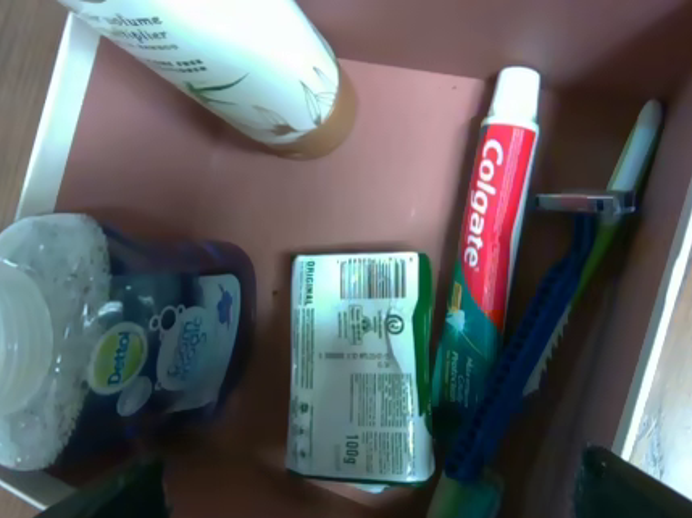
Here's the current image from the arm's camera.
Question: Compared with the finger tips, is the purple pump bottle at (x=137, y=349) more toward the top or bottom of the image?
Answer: top

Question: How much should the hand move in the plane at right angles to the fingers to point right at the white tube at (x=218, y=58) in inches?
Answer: 1.5 inches to the left and 2.6 inches up

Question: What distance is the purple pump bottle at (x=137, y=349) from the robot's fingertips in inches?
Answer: 4.1 inches

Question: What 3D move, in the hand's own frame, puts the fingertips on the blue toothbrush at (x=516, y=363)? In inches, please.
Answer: 2.3 inches to the right, 1.4 inches down and 3.4 inches forward

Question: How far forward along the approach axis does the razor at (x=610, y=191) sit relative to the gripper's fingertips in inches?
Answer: 4.6 inches

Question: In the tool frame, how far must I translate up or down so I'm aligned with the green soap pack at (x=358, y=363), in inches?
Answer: 1.6 inches down

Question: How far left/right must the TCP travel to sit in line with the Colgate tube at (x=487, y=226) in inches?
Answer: 1.9 inches to the right

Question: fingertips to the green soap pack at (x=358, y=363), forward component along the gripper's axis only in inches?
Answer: 3.8 inches

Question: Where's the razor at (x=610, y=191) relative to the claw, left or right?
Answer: right

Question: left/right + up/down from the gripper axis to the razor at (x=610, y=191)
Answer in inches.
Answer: 3.7 inches to the right and 0.8 inches up

